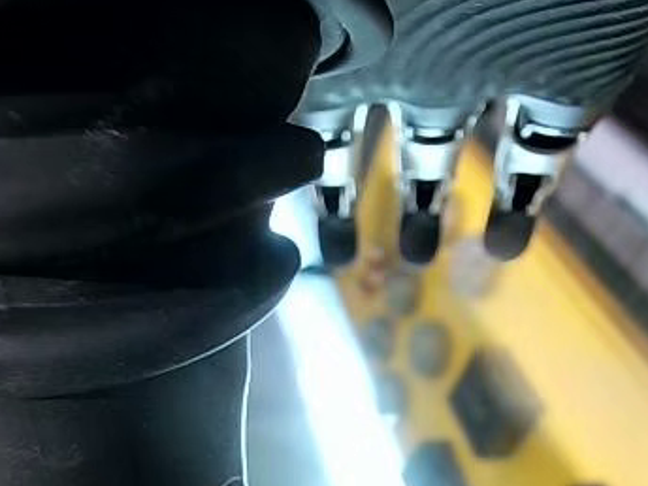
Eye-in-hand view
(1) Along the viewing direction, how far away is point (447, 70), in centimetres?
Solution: 9.8 centimetres.
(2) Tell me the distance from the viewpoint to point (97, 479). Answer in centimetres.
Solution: 6.4 centimetres.
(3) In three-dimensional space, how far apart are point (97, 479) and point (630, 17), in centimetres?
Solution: 9.5 centimetres.
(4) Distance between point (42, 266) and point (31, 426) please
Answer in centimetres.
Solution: 1.9 centimetres.
